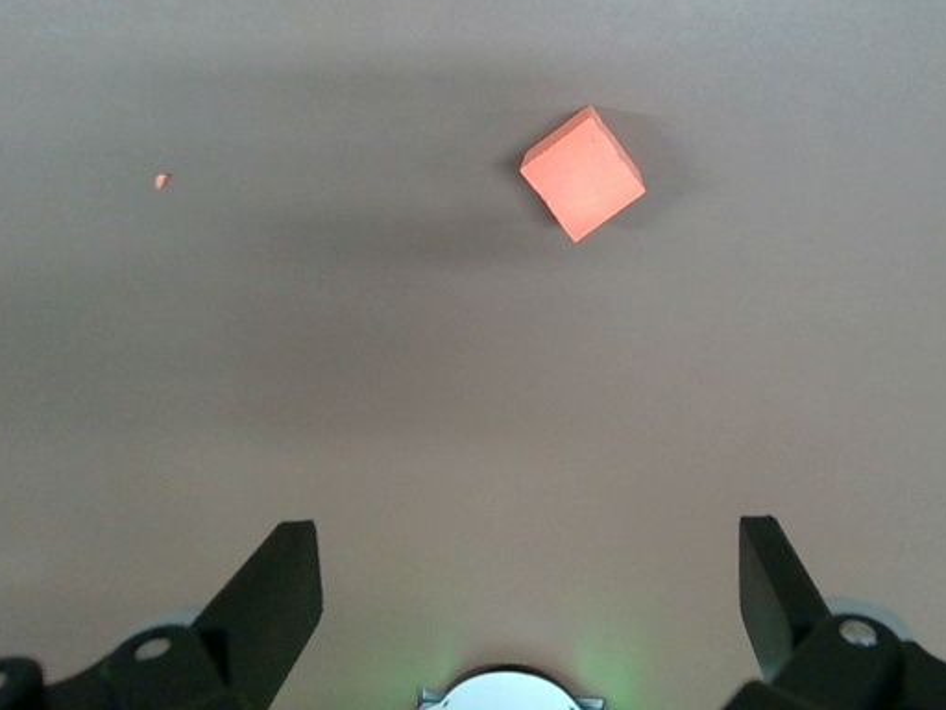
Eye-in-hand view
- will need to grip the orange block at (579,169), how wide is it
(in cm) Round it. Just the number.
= 6
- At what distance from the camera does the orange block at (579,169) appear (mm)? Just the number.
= 478
